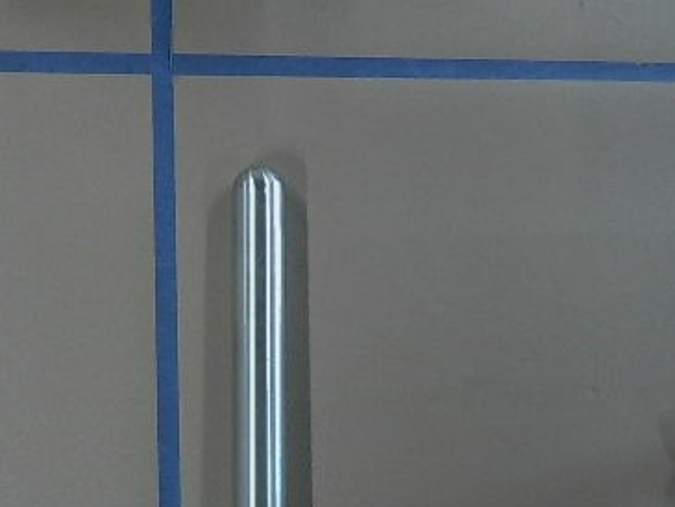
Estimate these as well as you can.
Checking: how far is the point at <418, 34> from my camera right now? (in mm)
I'd estimate 421 mm.
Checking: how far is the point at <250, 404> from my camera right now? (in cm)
Its depth is about 39 cm.
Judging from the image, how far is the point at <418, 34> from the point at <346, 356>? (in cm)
They're about 16 cm apart.
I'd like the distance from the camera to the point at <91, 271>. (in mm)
It's 395 mm away.
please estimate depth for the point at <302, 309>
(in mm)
Depth: 407 mm.
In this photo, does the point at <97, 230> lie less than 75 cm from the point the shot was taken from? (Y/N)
Y
